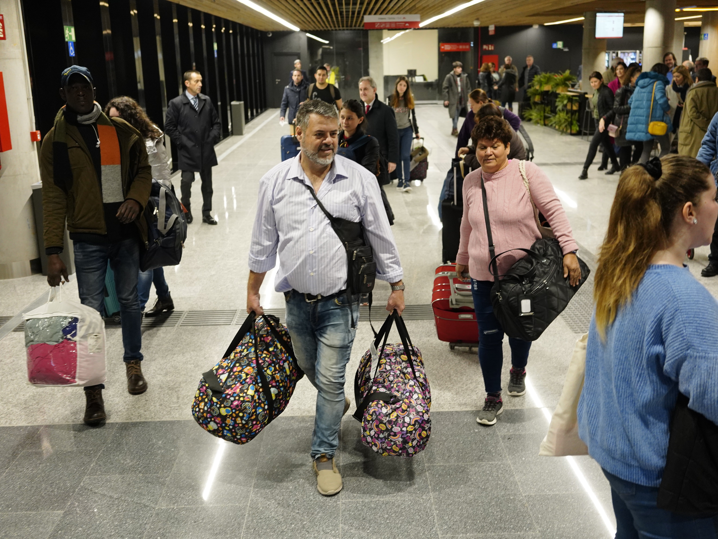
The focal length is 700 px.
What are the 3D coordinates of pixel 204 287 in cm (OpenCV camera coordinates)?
(-132, 15, 603)

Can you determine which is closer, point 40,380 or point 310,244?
point 310,244

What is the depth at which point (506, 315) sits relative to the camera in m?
3.27

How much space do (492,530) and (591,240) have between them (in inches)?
197

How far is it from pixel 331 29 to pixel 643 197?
31524mm

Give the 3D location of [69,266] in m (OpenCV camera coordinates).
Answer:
(-2.65, -0.03, 6.47)

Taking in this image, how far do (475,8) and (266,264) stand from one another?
1857cm

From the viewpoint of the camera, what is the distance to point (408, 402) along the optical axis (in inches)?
116

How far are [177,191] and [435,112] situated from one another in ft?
53.2

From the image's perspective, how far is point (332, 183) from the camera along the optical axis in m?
2.93

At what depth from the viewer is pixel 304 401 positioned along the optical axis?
13.0 feet

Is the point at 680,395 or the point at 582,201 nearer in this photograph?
the point at 680,395

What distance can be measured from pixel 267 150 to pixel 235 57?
26.6ft

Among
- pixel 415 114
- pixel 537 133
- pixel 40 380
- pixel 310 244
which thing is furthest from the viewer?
pixel 537 133

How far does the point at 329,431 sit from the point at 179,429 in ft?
3.18

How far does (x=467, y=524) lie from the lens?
2.83 metres

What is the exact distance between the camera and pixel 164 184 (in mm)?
4995

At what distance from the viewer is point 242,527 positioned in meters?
2.84

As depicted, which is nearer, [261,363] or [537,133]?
[261,363]

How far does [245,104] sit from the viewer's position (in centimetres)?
2401

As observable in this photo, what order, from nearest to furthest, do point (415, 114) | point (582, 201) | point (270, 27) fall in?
point (582, 201) → point (415, 114) → point (270, 27)

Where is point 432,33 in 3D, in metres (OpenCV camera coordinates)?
(3.29, -10.54, 31.42)

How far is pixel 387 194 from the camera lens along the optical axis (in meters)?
10.1
